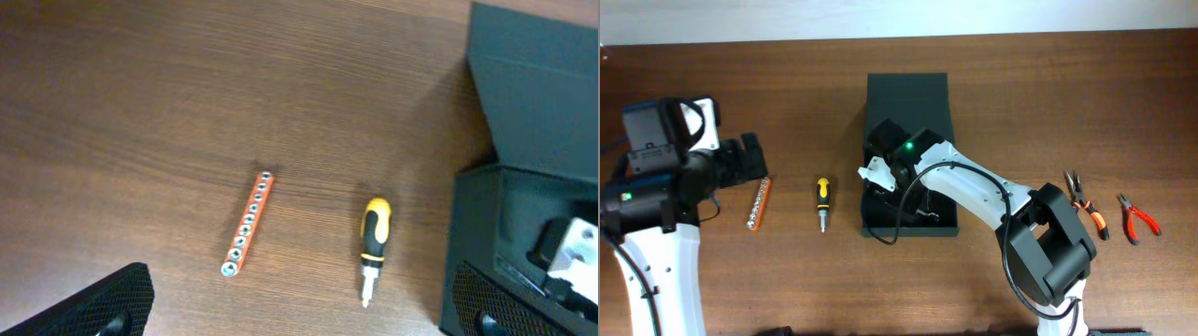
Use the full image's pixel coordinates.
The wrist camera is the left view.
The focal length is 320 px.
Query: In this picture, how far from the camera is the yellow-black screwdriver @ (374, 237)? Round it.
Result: 34 centimetres from the camera.
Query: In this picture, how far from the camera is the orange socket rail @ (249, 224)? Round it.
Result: 35 centimetres from the camera.
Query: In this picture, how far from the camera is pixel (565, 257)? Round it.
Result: 23 centimetres from the camera.
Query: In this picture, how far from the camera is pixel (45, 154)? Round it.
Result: 37 centimetres from the camera.
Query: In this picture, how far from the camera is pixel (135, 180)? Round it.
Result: 37 centimetres from the camera.
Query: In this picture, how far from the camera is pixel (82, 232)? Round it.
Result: 36 centimetres from the camera.
